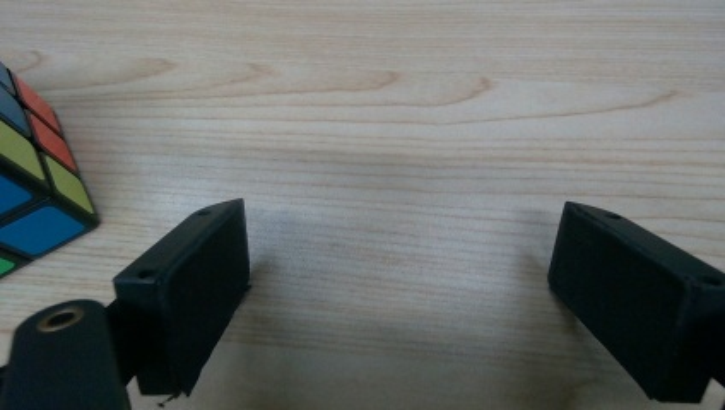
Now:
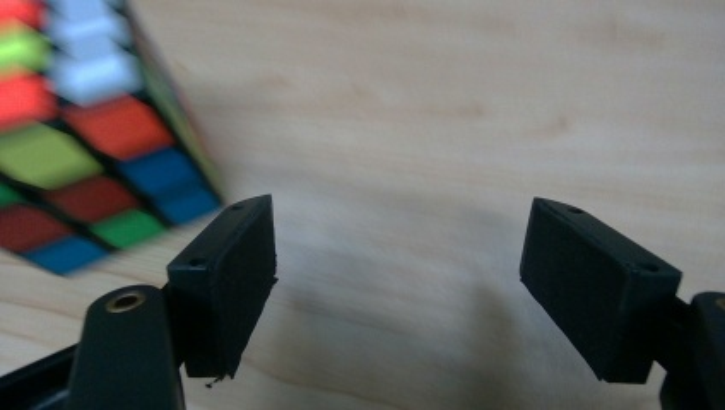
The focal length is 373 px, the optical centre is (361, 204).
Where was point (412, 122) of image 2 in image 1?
[320, 99]
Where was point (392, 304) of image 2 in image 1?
[305, 319]
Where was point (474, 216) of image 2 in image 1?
[394, 201]
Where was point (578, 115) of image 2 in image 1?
[503, 73]
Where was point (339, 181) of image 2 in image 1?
[237, 180]
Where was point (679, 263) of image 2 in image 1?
hidden
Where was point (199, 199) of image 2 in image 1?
[59, 224]
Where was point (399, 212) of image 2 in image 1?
[308, 208]
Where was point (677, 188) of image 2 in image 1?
[609, 144]
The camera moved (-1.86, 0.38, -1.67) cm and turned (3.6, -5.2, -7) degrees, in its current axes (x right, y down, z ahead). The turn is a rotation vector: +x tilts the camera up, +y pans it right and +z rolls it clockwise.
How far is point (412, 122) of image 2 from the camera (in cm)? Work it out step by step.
Match in image 1: (320, 99)
Lens distortion: small
With the camera's turn undone = (320, 99) rotated by (-3.6, 5.2, 7) degrees = (366, 122)
Disparity in x = 366 - 412 = -46 px
Pixels from centre = 366 - 361 = 5 px
Depth = (focal length * move right - pixels from centre * move ahead) / disparity = (373 * (-1.86) - 5 * (-1.67)) / (-46) = (-693.78 - (-8.35)) / (-46) = -685.43 / (-46) = 14.9 cm
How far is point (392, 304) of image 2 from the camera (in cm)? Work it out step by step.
Match in image 1: (305, 319)
Lens distortion: small
With the camera's turn undone = (305, 319) rotated by (-3.6, 5.2, 7) degrees = (323, 338)
Disparity in x = 323 - 392 = -69 px
Pixels from centre = 323 - 361 = -38 px
Depth = (focal length * move right - pixels from centre * move ahead) / disparity = (373 * (-1.86) - (-38) * (-1.67)) / (-69) = (-693.78 - 63.46) / (-69) = -757.24 / (-69) = 11.0 cm
